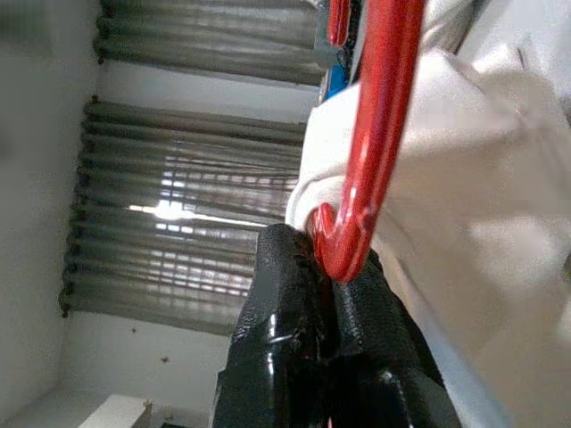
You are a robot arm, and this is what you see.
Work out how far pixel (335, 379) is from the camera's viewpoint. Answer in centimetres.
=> 6.1 centimetres
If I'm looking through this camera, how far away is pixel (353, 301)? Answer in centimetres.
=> 6.4 centimetres
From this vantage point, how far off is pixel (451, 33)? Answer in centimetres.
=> 32.2 centimetres
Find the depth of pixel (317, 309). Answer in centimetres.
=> 6.4 centimetres
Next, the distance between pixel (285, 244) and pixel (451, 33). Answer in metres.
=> 0.334 metres
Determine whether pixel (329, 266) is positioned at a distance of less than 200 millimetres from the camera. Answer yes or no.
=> yes
